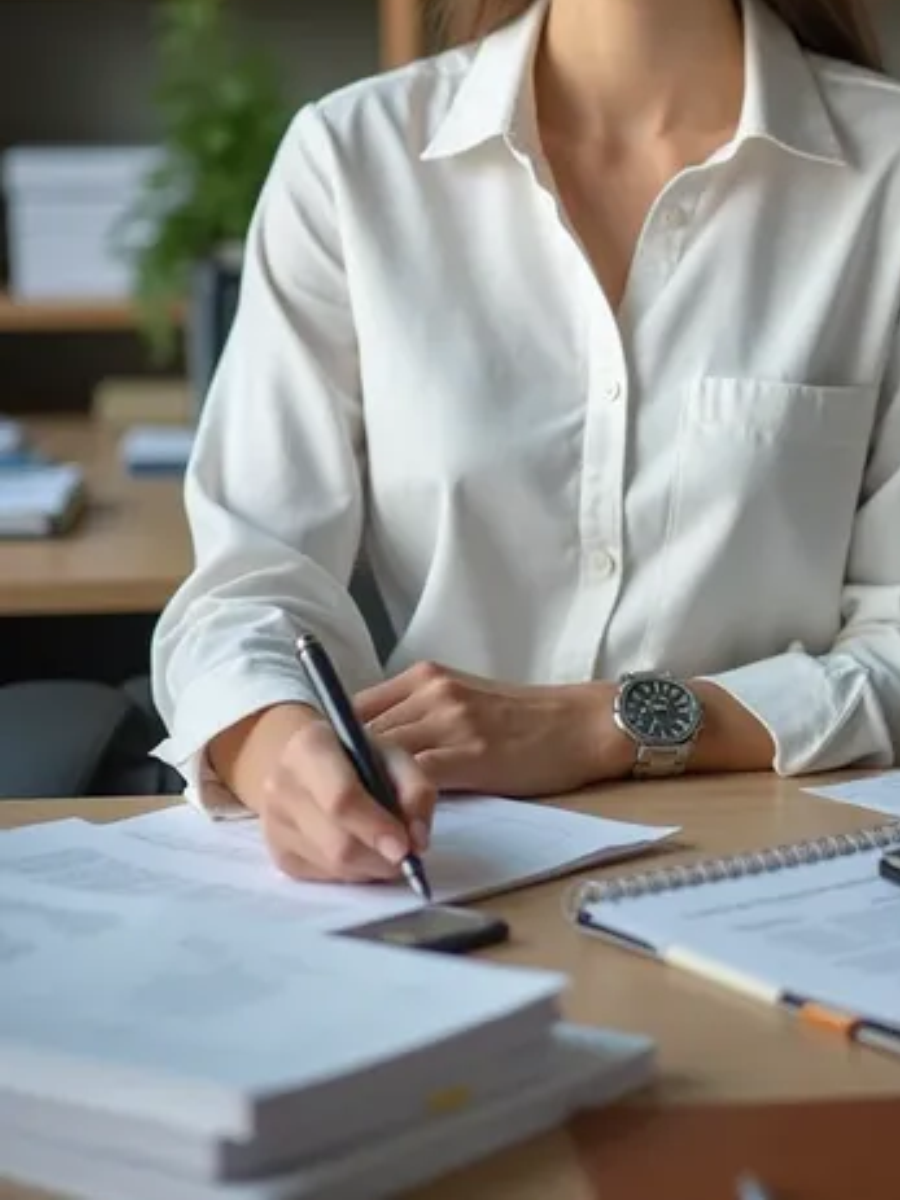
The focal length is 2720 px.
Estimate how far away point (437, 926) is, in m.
1.206
